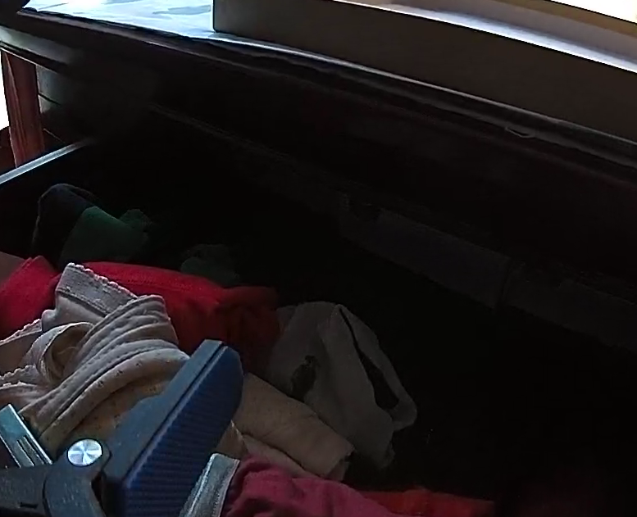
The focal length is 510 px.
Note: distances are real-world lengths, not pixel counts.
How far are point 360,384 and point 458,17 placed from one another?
0.306 m

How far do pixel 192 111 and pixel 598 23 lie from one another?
32.4 cm

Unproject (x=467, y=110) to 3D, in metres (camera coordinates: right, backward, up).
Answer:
(0.051, -0.163, 0.051)

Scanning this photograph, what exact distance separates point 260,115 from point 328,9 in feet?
0.185

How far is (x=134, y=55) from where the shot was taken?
25.8 cm

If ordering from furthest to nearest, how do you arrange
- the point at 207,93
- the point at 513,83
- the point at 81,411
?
the point at 207,93 → the point at 513,83 → the point at 81,411

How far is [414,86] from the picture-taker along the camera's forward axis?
6.84 inches

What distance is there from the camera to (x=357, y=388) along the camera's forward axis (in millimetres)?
202

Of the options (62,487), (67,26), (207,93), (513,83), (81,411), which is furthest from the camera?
(67,26)

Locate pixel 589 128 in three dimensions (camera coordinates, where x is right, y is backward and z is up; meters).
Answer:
(0.096, -0.156, 0.046)

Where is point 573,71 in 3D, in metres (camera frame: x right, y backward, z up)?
(0.088, -0.151, 0.066)

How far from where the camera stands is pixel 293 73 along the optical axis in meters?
0.200

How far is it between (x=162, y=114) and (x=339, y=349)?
15.5 centimetres

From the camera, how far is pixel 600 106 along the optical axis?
15.0 centimetres

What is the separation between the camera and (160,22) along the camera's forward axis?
27.6cm

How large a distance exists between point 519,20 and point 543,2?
2.9 cm

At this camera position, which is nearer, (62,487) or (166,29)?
(62,487)

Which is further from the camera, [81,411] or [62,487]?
[81,411]

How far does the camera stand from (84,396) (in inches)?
5.64

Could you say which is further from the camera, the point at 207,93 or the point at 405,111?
the point at 207,93

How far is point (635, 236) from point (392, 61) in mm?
120

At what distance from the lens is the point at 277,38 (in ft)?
0.761

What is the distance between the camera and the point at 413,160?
0.179 m
